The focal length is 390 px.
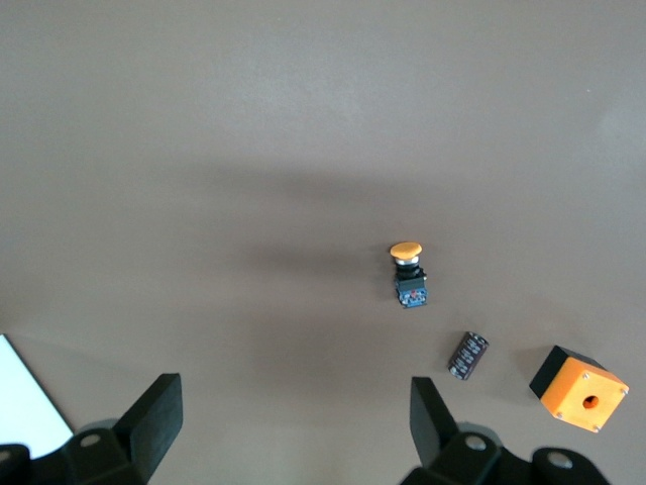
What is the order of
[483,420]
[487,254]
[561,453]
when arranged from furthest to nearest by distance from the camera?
[483,420] > [487,254] > [561,453]

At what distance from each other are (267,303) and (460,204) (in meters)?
0.283

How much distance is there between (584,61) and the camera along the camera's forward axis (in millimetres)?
450

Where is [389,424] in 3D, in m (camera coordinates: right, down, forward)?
(0.096, 0.273, 0.587)

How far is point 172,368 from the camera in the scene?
554mm

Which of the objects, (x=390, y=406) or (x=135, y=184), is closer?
(x=135, y=184)

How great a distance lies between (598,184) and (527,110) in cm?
13.6

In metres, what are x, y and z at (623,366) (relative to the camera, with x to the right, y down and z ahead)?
(0.436, 0.179, 0.566)

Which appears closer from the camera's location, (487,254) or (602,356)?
(487,254)

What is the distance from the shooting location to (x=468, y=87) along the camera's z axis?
1.497 ft

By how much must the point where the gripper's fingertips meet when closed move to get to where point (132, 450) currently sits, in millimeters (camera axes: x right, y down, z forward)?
(-46, 1, -50)

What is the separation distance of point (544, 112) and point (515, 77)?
0.186 feet

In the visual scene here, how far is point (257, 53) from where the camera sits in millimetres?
443

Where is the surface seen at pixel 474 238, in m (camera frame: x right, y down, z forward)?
(0.195, -0.007, 0.508)

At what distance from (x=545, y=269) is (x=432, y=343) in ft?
0.595

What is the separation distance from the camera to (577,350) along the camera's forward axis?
1.829 ft

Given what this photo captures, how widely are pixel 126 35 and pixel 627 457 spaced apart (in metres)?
0.920

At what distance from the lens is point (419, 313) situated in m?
0.537

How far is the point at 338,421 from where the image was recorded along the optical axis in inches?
23.01

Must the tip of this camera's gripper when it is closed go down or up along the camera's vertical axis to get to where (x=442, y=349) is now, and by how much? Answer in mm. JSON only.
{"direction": "down", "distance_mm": 89}

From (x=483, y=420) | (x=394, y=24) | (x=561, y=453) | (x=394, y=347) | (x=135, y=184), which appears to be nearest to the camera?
(x=561, y=453)

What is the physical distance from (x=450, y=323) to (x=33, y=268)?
0.565m

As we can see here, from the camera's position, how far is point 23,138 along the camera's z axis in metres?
0.465

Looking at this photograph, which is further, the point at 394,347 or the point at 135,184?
the point at 394,347

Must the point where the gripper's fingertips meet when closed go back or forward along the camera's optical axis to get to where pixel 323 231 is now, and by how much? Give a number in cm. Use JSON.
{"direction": "forward", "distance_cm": 33.8}

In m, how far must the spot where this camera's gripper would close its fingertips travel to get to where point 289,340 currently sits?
0.390

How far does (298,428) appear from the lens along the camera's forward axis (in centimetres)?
58.7
